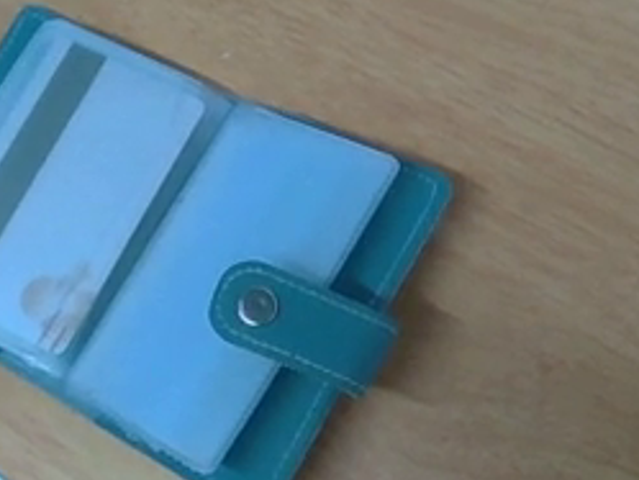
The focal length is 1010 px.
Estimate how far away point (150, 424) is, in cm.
26.0
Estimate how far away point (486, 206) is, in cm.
28.4
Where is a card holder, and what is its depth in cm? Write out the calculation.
Location: (188, 257)
Opposite edges: (65, 402), (246, 104)
Size in the image = √((246 - 65)² + (402 - 104)²) = 349 px
Actual size ≈ 9.9 cm
Distance from the camera = focal length · actual size / size in the image = 1010 · 9.9 / 349 = 28.7 cm
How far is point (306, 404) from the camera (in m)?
0.255
